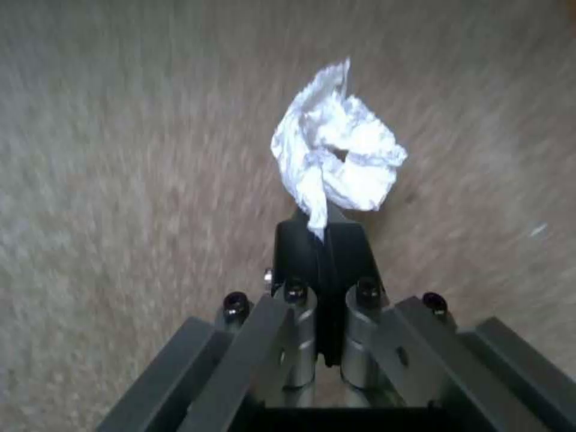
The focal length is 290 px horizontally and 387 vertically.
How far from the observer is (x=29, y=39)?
184 millimetres

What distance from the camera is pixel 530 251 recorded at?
172 millimetres

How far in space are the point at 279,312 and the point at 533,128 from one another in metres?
0.214

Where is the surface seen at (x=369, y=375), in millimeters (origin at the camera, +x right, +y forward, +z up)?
(26, 95, -39)

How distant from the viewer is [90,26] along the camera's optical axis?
191 millimetres

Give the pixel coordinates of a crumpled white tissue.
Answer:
(336, 155)

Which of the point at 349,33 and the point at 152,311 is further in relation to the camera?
the point at 349,33

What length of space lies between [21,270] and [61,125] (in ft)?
0.215

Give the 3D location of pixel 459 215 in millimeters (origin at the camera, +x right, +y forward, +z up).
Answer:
(103, 175, 0)

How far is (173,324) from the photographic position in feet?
0.485

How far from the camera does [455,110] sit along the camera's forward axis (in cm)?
19.5

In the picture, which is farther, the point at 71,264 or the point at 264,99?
the point at 264,99

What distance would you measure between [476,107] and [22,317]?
28.0 cm

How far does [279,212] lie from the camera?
168 millimetres

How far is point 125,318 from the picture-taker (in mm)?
146

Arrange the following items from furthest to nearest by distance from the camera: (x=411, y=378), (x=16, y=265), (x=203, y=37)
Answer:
1. (x=203, y=37)
2. (x=16, y=265)
3. (x=411, y=378)

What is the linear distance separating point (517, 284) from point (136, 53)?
256mm

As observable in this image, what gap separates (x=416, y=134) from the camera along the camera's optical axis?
7.39 inches
